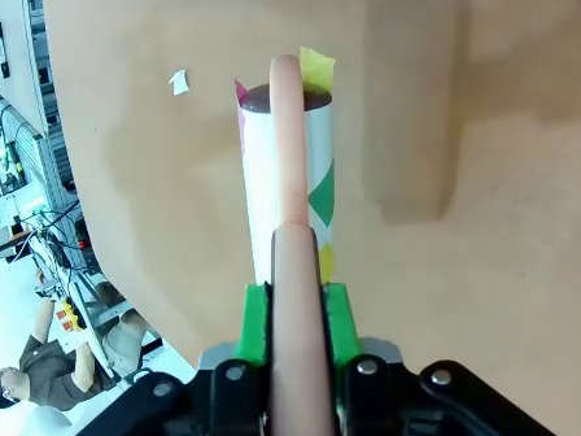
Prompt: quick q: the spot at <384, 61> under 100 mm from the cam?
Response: no

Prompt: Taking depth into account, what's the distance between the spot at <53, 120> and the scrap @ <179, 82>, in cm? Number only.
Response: 139.0

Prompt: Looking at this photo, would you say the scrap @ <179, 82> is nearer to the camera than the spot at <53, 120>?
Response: yes

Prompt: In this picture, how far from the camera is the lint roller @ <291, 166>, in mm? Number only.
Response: 191

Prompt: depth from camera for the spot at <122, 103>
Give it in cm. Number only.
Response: 52.7

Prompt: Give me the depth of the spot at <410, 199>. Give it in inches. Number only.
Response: 10.3

